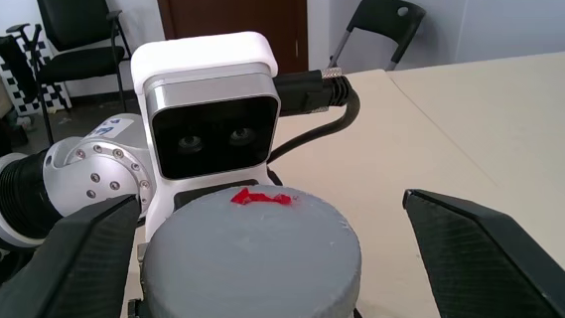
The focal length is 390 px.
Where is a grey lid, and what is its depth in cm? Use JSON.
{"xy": [250, 283], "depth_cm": 7.3}
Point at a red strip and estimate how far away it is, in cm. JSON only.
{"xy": [243, 197], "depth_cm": 9.9}
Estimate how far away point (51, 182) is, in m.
0.226
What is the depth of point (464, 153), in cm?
43.5
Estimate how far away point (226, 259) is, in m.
0.079
